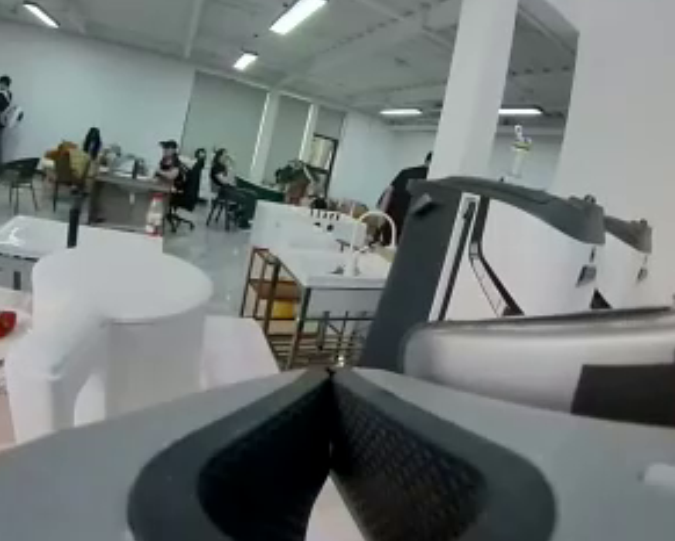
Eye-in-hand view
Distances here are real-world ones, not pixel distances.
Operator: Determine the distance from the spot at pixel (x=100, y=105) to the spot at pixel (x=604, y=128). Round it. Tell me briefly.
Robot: Somewhere around 5.9m.
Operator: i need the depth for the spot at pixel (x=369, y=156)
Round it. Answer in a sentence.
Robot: The camera is 5.0m from the spot at pixel (x=369, y=156).
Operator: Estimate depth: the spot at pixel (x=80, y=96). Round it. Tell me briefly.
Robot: Around 4.0m.
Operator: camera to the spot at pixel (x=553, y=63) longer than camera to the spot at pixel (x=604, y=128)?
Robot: Yes.
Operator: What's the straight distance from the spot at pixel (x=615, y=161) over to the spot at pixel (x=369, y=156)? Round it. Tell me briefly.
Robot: roughly 3.6m
